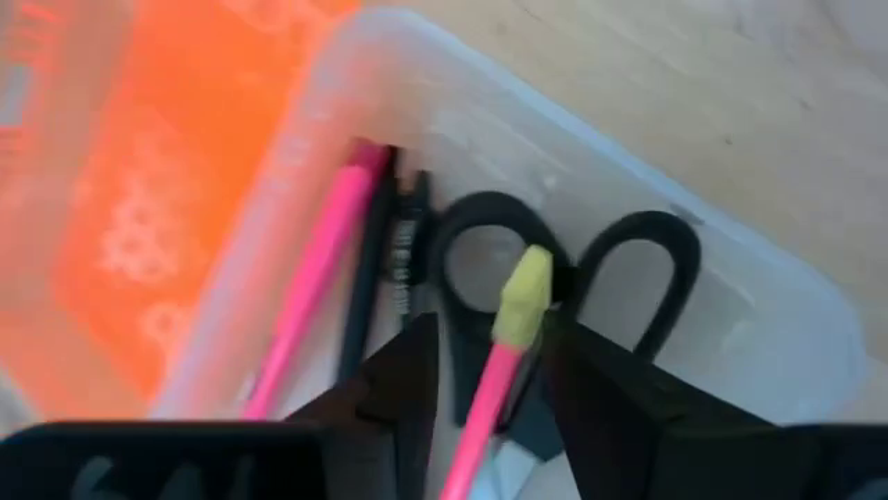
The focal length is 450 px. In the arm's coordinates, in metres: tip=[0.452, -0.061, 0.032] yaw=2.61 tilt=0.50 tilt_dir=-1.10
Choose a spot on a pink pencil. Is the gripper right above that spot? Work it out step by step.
Pink pencil: at (355, 179)
Going straight down, the gripper lands at: (491, 327)
Gap right in the picture ≈ -0.046 m
Gap up in the picture ≈ 0.038 m
Picture right, in the arm's axes = (cos(yaw), sin(yaw)) = (cos(2.61), sin(2.61)) = (-0.862, 0.507)
Picture up, in the arm's axes = (-sin(yaw), cos(yaw)) = (-0.507, -0.862)
Move = gap right × picture right + gap up × picture up = -0.046 × (-0.862, 0.507) + 0.038 × (-0.507, -0.862) = (0.020, -0.056) m
New position = tip + move = (0.452, -0.061) + (0.020, -0.056) = (0.472, -0.117) m
Length of the move = √(0.020² + (-0.056)²) = 0.059 m
Lined up (within 0.02 m)? 0.059 ≥ 0.02, so no
